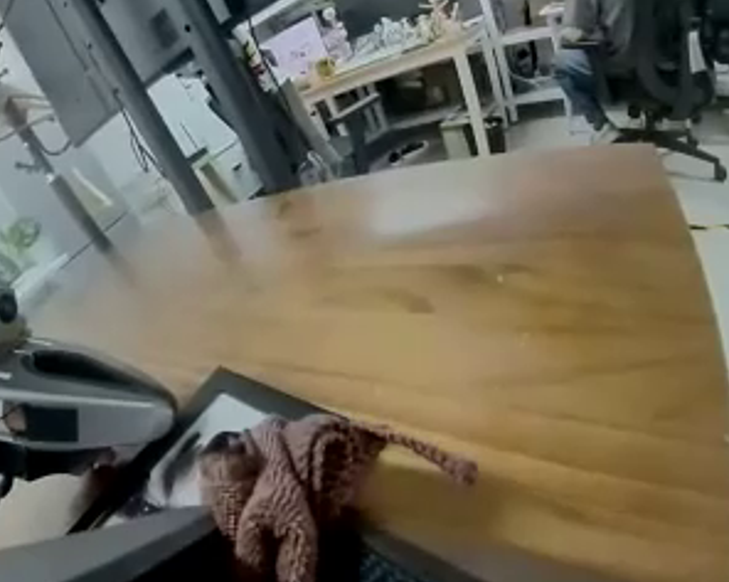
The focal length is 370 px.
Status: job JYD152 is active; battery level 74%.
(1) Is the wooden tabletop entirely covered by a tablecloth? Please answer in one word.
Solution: No
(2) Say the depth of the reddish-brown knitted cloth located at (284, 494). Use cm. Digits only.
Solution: 8
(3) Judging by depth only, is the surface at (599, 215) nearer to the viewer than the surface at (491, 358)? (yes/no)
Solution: No.
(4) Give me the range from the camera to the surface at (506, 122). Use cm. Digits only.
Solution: 261
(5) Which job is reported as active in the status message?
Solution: The active job is JYD152.
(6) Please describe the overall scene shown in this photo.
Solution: The photo shows a tilted view across a largely bare wooden table, with a reddish-brown knitted item and a dark-framed object near the lower edge. Grey and black equipment is visible at the lower left, and dark upright posts stand beyond the table. In the background there is a cluttered workbench, and a person is seated near a black wheeled office chair.
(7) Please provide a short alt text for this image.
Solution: A reddish-brown knitted item lies at the near side of a wooden table in a cluttered workspace.
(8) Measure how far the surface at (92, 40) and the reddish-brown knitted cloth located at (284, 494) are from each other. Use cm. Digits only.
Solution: 74
